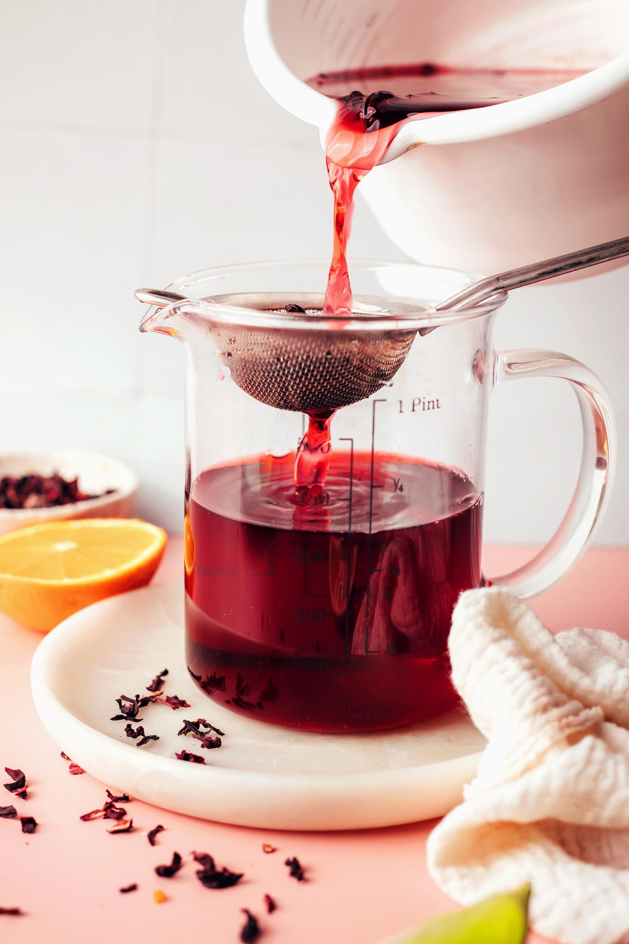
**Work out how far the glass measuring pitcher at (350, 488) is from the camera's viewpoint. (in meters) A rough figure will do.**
0.45 meters

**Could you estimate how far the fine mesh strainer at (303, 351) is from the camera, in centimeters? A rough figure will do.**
43 centimeters

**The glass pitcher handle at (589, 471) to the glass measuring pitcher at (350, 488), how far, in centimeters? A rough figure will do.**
9 centimeters

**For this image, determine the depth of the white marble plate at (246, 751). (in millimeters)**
444 millimeters

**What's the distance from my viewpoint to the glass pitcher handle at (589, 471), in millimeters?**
482 millimeters

